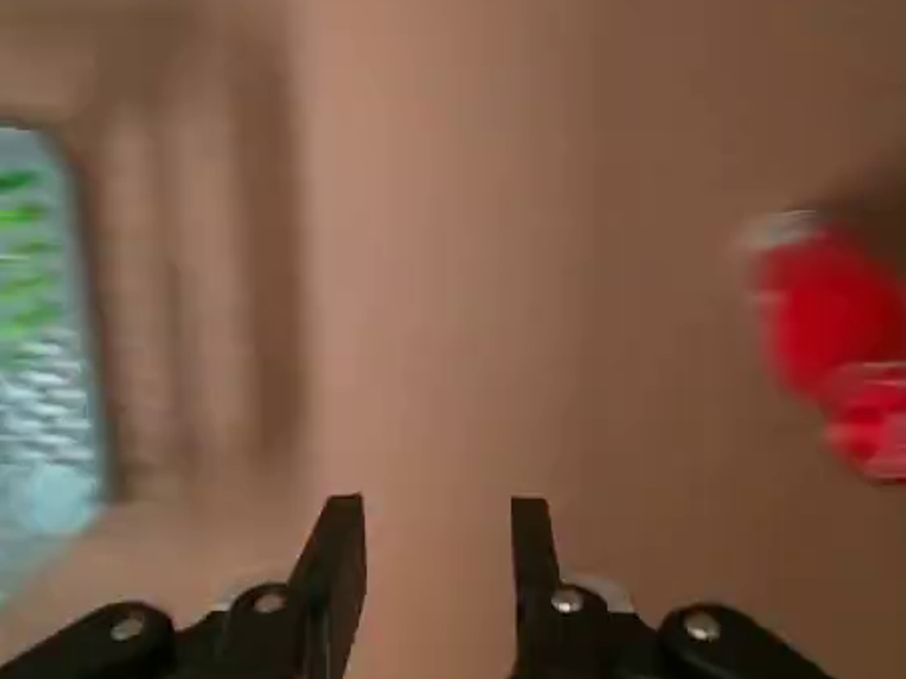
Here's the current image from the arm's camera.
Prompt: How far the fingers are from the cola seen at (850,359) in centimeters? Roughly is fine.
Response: roughly 15 cm

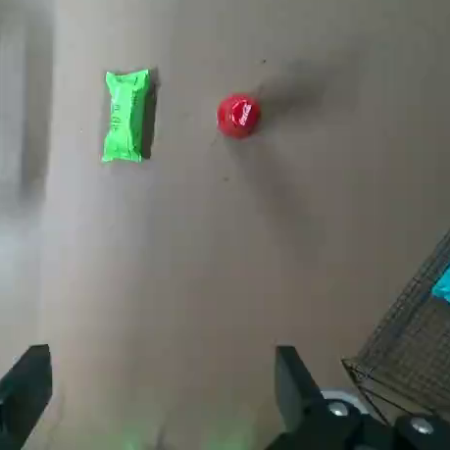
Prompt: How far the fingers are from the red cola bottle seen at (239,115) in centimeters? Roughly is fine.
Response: roughly 26 cm

